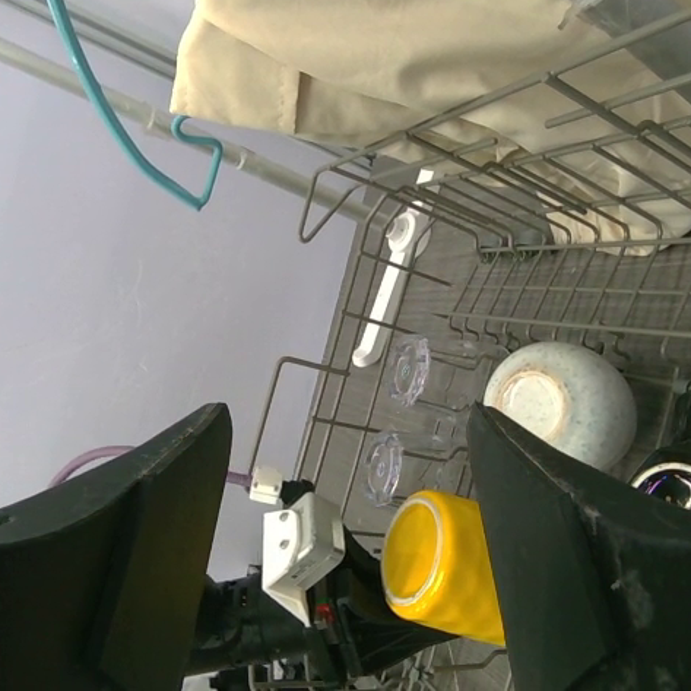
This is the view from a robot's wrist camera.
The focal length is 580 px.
Seen from the camera, the yellow mug at x=444, y=569 lies at a depth of 338 mm.
Laterally, the yellow mug at x=444, y=569 lies away from the gripper tips by 55 mm to the right.
